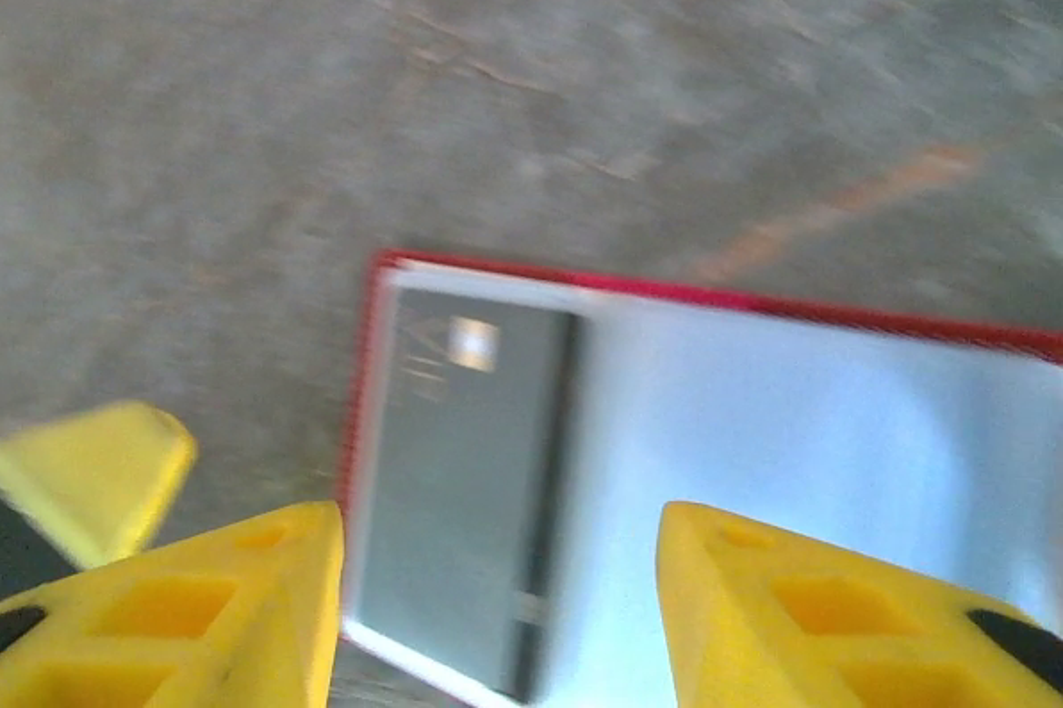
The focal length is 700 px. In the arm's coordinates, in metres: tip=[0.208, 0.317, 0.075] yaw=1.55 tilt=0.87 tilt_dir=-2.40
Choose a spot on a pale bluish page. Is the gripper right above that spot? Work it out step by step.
Pale bluish page: pixel (814, 421)
Spot straight below the gripper: (669, 487)
Gap right in the picture ≈ 0.027 m
Gap up in the picture ≈ 0.014 m
Picture right, in the arm's axes = (cos(yaw), sin(yaw)) = (cos(1.55), sin(1.55)) = (0.021, 1.000)
Picture up, in the arm's axes = (-sin(yaw), cos(yaw)) = (-1.000, 0.021)
Move = gap right × picture right + gap up × picture up = 0.027 × (0.021, 1.000) + 0.014 × (-1.000, 0.021) = (-0.013, 0.027) m
New position = tip + move = (0.208, 0.317) + (-0.013, 0.027) = (0.195, 0.344) m
Distance to move = √((-0.013)² + 0.027²) = 0.030 m
Lined up (within 0.02 m)? 0.030 ≥ 0.02, so no
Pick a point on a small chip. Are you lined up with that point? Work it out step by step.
Small chip: pixel (457, 475)
Spot straight below the gripper: (669, 487)
Gap right in the picture ≈ -0.051 m
Gap up in the picture ≈ -0.002 m
Picture right, in the arm's axes = (cos(yaw), sin(yaw)) = (cos(1.55), sin(1.55)) = (0.021, 1.000)
Picture up, in the arm's axes = (-sin(yaw), cos(yaw)) = (-1.000, 0.021)
Move = gap right × picture right + gap up × picture up = -0.051 × (0.021, 1.000) + (-0.002) × (-1.000, 0.021) = (0.001, -0.051) m
New position = tip + move = (0.208, 0.317) + (0.001, -0.051) = (0.209, 0.266) m
Distance to move = √(0.001² + (-0.051)²) = 0.051 m
Lined up (within 0.02 m)? 0.051 ≥ 0.02, so no
